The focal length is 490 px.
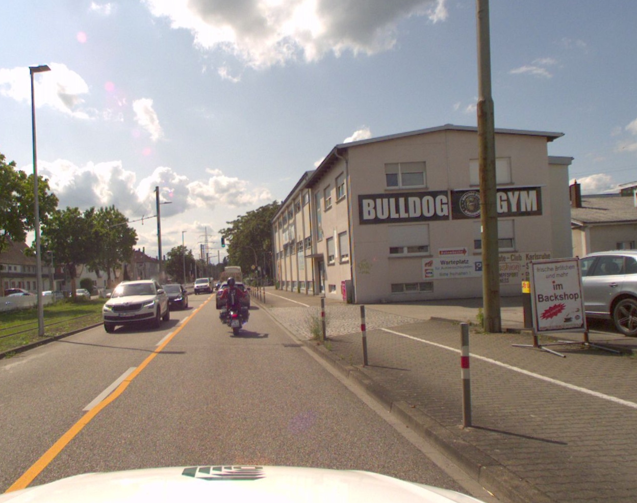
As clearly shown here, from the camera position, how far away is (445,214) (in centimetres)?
2521

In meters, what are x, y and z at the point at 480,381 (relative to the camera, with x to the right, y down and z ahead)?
(2.00, 1.67, 6.87)

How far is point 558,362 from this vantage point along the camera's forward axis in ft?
26.6

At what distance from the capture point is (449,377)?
7080mm

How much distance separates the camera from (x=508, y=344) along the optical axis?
32.4 feet

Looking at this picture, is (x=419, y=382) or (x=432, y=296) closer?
(x=419, y=382)

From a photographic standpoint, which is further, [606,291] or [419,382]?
[606,291]

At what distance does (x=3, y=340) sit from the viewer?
14.0 m

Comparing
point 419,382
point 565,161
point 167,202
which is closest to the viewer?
point 419,382

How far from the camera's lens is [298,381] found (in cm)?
751

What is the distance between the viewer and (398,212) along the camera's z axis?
24.8 metres

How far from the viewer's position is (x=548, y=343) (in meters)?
9.22

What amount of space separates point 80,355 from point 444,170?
64.6 ft

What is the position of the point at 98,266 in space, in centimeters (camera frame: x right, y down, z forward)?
(-2802, 175, 5870)

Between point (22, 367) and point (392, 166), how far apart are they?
19613mm

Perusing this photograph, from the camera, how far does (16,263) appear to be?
70.0 metres

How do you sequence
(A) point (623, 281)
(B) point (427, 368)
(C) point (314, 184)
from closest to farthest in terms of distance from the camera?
(B) point (427, 368)
(A) point (623, 281)
(C) point (314, 184)

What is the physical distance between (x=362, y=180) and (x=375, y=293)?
534 cm

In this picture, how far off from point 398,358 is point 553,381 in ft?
7.95

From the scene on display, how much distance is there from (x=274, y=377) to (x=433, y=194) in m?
19.0

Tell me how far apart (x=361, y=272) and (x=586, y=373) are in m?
17.2

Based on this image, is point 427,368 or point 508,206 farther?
point 508,206

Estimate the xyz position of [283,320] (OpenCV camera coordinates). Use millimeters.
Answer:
(-1394, 2511, 18204)
